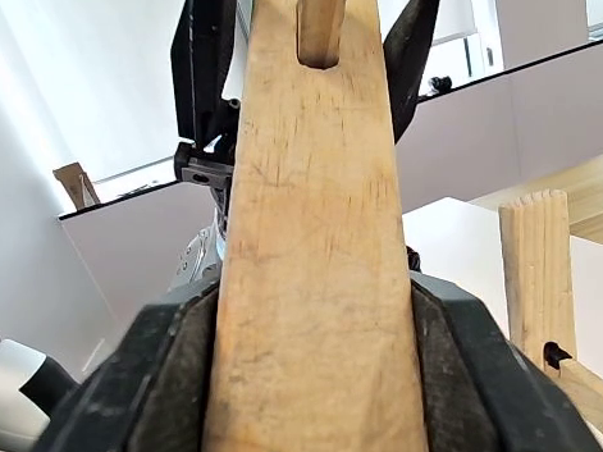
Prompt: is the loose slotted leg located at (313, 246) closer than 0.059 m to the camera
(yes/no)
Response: No

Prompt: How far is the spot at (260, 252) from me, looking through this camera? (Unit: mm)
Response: 85 mm

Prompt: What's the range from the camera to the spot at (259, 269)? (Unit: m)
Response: 0.083 m

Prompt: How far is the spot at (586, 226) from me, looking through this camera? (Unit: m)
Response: 0.691 m

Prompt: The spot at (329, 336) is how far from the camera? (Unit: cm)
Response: 7.7 cm

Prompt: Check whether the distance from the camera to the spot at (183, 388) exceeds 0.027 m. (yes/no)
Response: Yes

